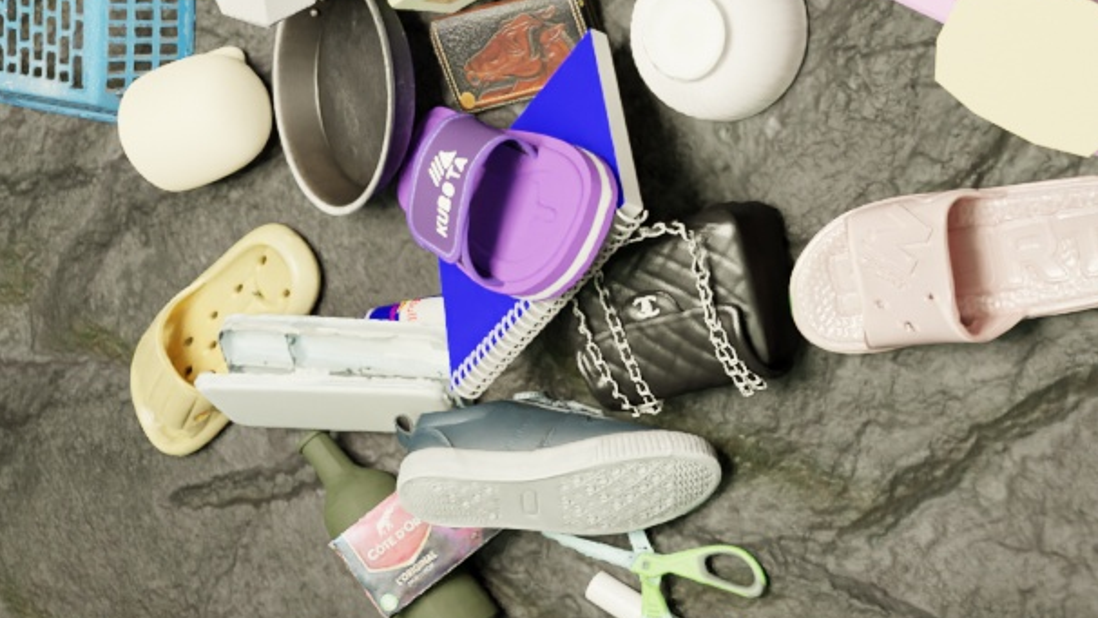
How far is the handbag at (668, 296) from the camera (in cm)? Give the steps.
Opposite edges: (567, 308), (789, 308)
Real size parallel to the image plane ≈ 14.6 cm
Apparent size = 789 - 567 = 222 px
Focal length ≈ 1660 px
Depth = focal length * real size / apparent size = 1660 * 14.6 / 222 = 109.2 cm
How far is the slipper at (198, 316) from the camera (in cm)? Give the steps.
Opposite edges: (298, 232), (146, 437)
Real size parallel to the image plane ≈ 21.1 cm
Apparent size = sqrt((298 - 146)^2 + (437 - 232)^2) = 255 px
Depth = focal length * real size / apparent size = 1660 * 21.1 / 255 = 137.4 cm
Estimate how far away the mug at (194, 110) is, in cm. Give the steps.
Opposite edges: (123, 151), (268, 92)
Real size parallel to the image plane ≈ 12.5 cm
Apparent size = sqrt((268 - 123)^2 + (151 - 92)^2) = 157 px
Depth = focal length * real size / apparent size = 1660 * 12.5 / 157 = 132.2 cm
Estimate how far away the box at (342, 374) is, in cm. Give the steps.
Opposite edges: (195, 383), (448, 362)
Real size parallel to the image plane ≈ 19.6 cm
Apparent size = sqrt((448 - 195)^2 + (383 - 362)^2) = 254 px
Depth = focal length * real size / apparent size = 1660 * 19.6 / 254 = 128.1 cm
